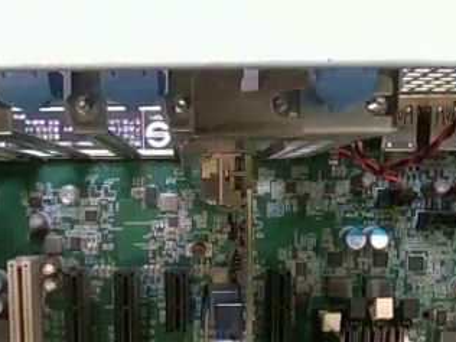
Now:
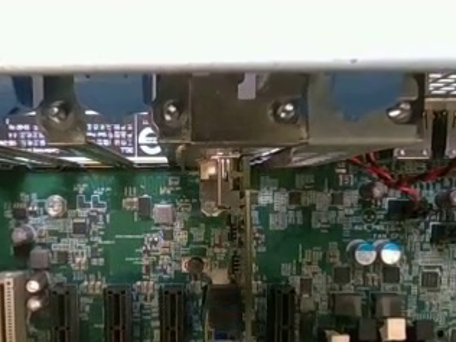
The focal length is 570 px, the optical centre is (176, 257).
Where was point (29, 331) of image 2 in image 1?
[44, 311]
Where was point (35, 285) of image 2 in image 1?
[50, 268]
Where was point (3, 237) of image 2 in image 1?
[20, 224]
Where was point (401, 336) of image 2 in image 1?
[389, 315]
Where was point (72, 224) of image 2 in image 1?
[84, 212]
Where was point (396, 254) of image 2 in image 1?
[384, 240]
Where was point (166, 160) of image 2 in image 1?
[172, 153]
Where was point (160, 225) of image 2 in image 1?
[166, 213]
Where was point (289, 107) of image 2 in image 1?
[281, 101]
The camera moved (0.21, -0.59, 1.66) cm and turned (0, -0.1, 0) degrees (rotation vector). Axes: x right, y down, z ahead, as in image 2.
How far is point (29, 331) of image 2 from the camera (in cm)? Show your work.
Match in image 1: (44, 311)
Lens distortion: small
Corrected for the turn = (44, 311) rotated by (0, 0.1, 0) degrees = (45, 311)
Parallax in y = 311 - 331 = -20 px
Pixels from centre = 311 - 257 = 54 px
Depth = (focal length · move down - pixels from centre · move ahead) / parallax = (570 · (-0.59) - 54 · 1.66) / (-20) = (-336.3 - 89.64) / (-20) = -425.94 / (-20) = 21.3 cm
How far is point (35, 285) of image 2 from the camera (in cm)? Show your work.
Match in image 1: (50, 268)
Lens distortion: small
Corrected for the turn = (50, 268) rotated by (0, 0.1, 0) degrees = (51, 268)
Parallax in y = 268 - 285 = -17 px
Pixels from centre = 268 - 257 = 11 px
Depth = (focal length · move down - pixels from centre · move ahead) / parallax = (570 · (-0.59) - 11 · 1.66) / (-17) = (-336.3 - 18.26) / (-17) = -354.56 / (-17) = 20.9 cm
